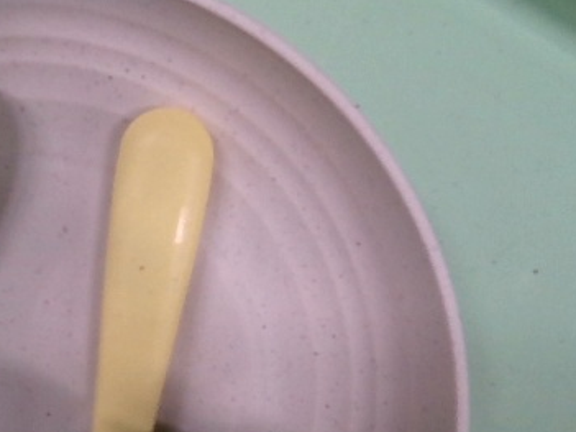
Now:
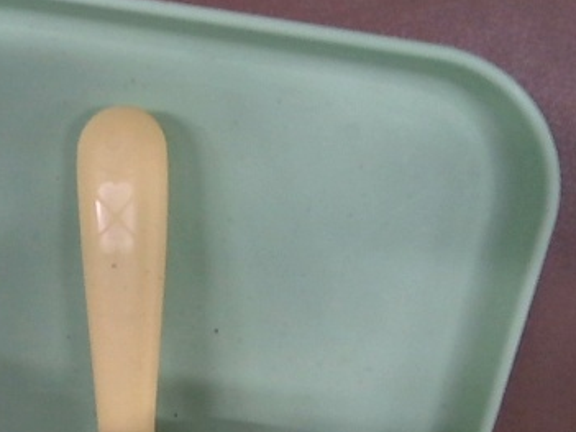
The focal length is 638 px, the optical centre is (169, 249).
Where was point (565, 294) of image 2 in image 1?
out of view
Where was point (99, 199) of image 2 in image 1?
moved
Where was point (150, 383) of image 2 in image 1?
moved
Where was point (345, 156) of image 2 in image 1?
out of view
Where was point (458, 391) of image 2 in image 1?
out of view
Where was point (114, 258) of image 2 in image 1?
moved
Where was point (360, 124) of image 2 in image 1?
out of view
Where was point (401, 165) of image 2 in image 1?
out of view
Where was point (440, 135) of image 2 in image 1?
out of view
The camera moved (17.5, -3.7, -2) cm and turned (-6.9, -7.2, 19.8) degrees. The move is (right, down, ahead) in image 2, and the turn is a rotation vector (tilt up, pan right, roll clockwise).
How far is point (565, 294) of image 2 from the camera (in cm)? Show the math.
In image 1: out of view, so can't triangulate
Estimated depth ~ 15.7 cm
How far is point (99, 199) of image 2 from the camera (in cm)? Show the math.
In image 1: it moved, so can't triangulate
Estimated depth ~ 13.7 cm
